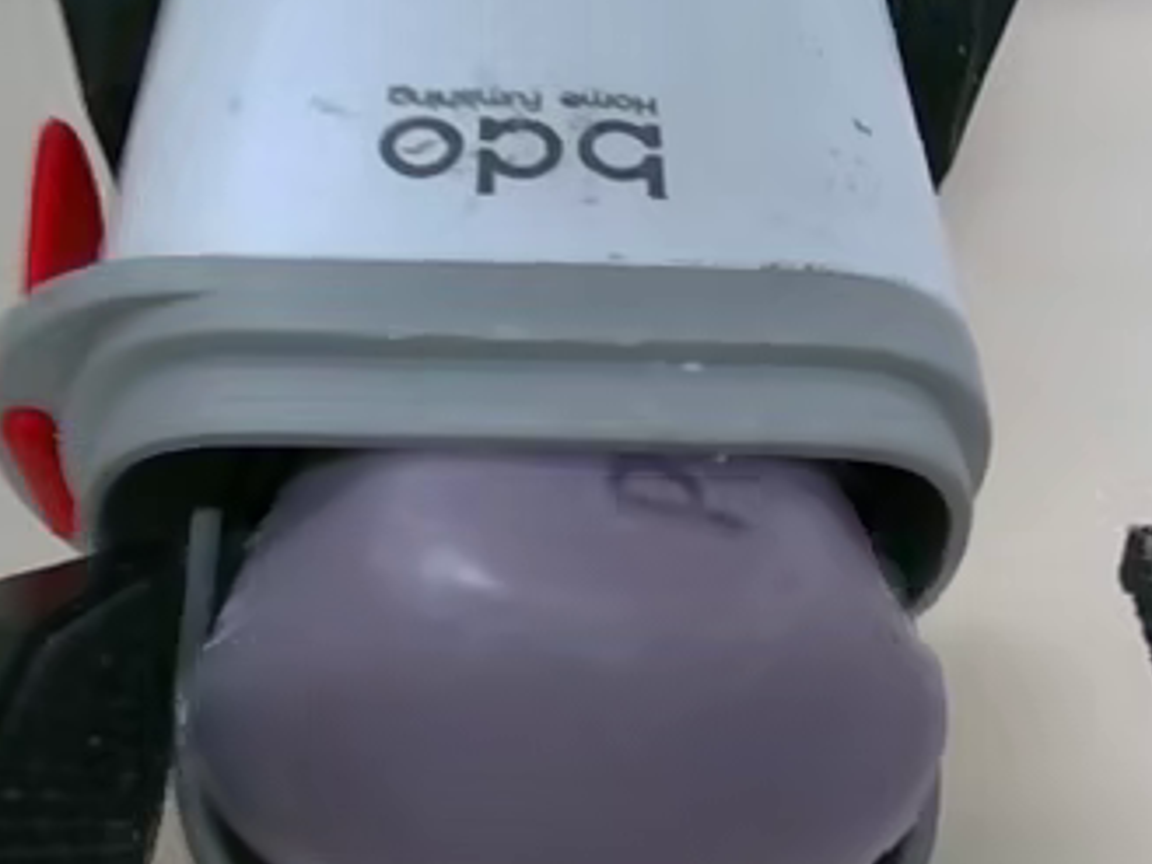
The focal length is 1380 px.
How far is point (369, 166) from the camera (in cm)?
9.5
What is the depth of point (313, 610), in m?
0.08
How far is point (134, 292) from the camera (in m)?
0.09
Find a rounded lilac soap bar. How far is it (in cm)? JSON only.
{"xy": [558, 722], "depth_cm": 8.4}
